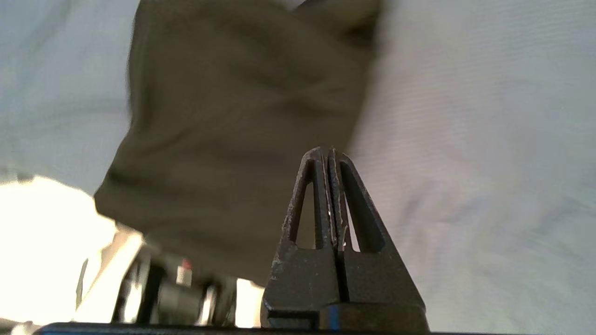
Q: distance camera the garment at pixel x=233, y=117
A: The garment at pixel x=233, y=117 sits about 37.2cm away.
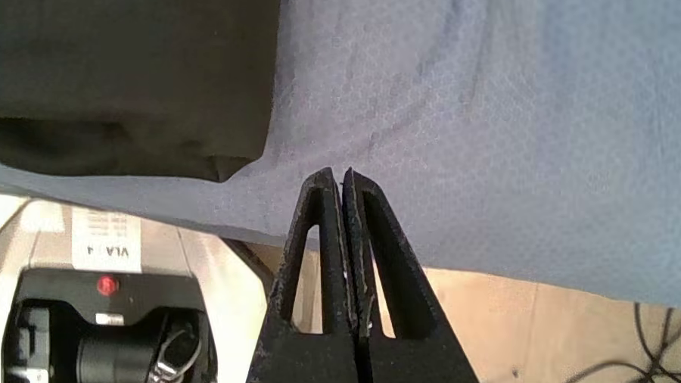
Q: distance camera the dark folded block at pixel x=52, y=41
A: The dark folded block at pixel x=52, y=41 sits about 27.4cm away.
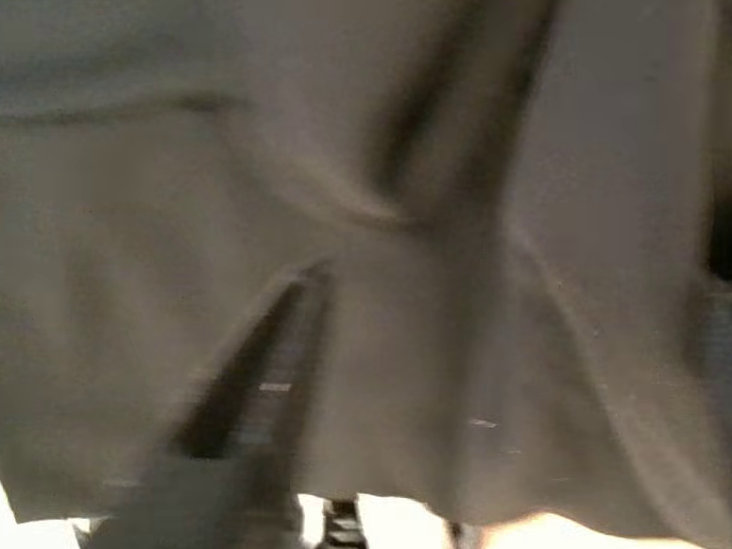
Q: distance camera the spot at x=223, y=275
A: The spot at x=223, y=275 sits about 28.9cm away.
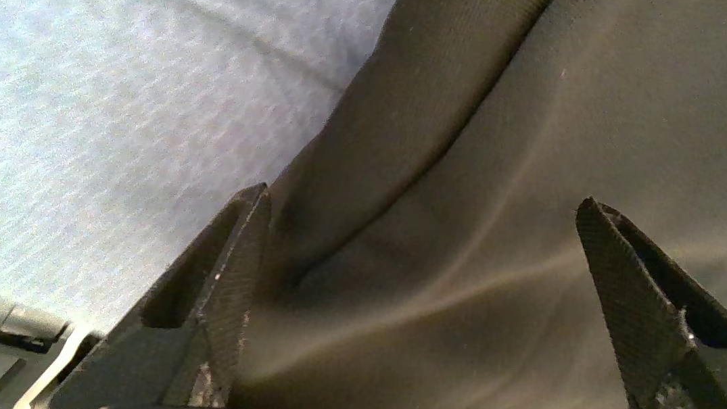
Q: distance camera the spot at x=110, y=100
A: The spot at x=110, y=100 sits about 13.6cm away.
